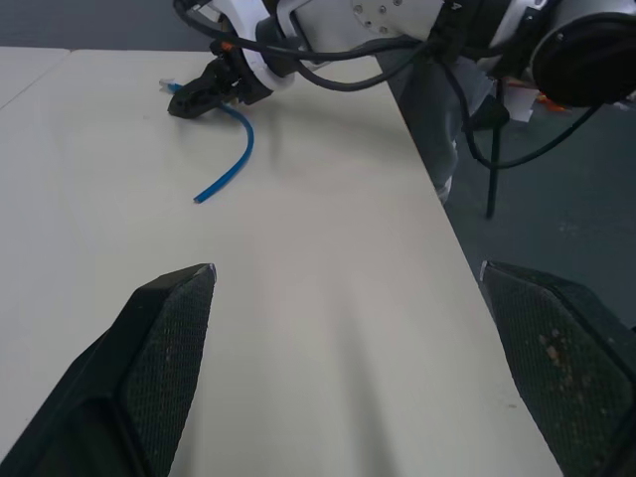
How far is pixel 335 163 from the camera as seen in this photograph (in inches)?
13.65

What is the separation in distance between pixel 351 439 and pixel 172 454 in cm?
12.5

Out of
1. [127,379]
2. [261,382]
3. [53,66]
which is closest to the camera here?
[127,379]

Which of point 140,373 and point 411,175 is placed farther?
point 411,175

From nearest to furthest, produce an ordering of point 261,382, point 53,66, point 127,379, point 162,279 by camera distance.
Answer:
1. point 127,379
2. point 162,279
3. point 261,382
4. point 53,66

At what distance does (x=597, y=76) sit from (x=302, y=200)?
8.13 inches

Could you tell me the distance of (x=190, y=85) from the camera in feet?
1.19

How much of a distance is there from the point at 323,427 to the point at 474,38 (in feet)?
0.83

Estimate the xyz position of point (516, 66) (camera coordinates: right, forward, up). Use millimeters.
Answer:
(138, 270, 121)

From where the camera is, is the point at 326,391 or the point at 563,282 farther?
the point at 326,391

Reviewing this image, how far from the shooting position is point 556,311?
72 millimetres

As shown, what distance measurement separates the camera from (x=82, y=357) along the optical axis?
0.203ft

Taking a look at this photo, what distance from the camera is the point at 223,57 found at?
33.3 centimetres

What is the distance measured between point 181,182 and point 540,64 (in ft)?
0.88

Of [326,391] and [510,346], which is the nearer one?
[510,346]

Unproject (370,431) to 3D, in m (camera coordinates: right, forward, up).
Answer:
(0.024, 0.182, -0.090)

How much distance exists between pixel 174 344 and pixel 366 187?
0.27 metres

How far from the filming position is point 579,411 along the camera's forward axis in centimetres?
6.6

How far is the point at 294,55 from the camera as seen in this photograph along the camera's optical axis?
0.924ft

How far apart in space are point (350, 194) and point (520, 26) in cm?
16.0

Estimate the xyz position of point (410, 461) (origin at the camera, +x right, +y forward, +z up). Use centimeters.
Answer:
(4.2, 17.4, -9.9)

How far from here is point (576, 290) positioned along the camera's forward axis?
74mm

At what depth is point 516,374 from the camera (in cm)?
8.5
